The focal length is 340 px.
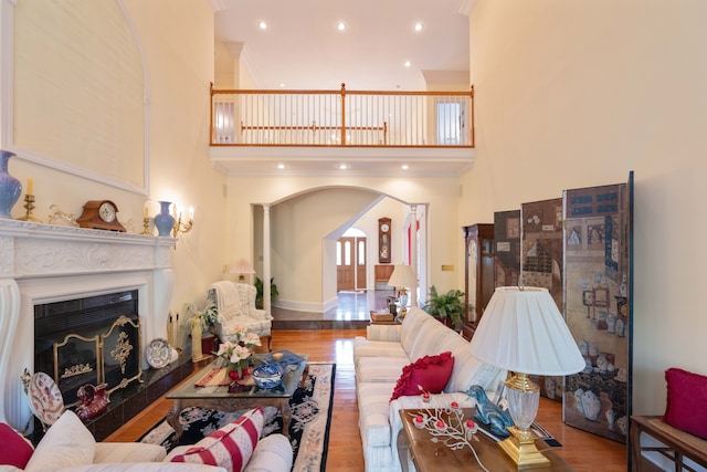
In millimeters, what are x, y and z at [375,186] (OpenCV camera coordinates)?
(405, -934, 6422)

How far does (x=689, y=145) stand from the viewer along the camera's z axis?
209cm

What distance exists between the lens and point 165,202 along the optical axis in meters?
3.92

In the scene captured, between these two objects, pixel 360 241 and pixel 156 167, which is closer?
pixel 156 167

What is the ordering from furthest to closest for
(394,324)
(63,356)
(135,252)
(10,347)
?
(394,324), (135,252), (63,356), (10,347)

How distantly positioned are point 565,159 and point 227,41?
6503 mm

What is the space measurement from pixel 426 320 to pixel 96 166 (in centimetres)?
342

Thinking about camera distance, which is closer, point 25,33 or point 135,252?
point 25,33

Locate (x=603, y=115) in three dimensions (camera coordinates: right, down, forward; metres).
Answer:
(2.03, -0.97, 2.77)

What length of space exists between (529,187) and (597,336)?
1.76m

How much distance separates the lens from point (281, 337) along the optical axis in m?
5.92

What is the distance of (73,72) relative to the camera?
2820mm

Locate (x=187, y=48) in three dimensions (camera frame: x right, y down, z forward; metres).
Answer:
(-2.34, -2.65, 4.81)

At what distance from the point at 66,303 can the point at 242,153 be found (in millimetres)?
3428

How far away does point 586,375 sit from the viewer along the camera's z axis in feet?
9.04

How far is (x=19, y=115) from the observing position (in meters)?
2.35

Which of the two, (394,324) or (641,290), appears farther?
(394,324)

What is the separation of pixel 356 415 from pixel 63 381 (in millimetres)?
2444

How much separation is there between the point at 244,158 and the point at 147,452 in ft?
15.2

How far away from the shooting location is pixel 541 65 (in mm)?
3566

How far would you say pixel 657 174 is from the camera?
2.32m

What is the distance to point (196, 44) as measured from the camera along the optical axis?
16.8ft

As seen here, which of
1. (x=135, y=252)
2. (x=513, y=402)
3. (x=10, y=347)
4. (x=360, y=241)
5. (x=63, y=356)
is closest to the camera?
(x=513, y=402)
